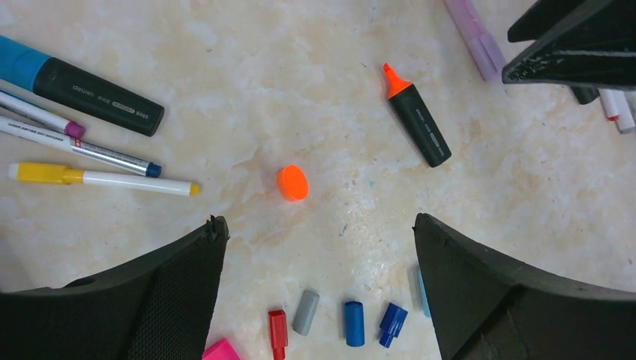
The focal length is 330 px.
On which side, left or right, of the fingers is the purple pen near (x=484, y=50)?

right

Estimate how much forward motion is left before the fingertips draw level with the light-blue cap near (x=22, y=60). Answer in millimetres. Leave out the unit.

107

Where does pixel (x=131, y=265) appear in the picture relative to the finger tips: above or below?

Below

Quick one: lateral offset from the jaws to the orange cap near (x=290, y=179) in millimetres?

left by 23

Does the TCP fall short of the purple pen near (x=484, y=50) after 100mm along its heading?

Yes

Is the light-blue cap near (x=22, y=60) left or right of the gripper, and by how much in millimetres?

left by 190

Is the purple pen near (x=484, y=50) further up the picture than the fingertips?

Yes

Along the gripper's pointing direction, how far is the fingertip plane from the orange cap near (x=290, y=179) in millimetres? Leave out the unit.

67

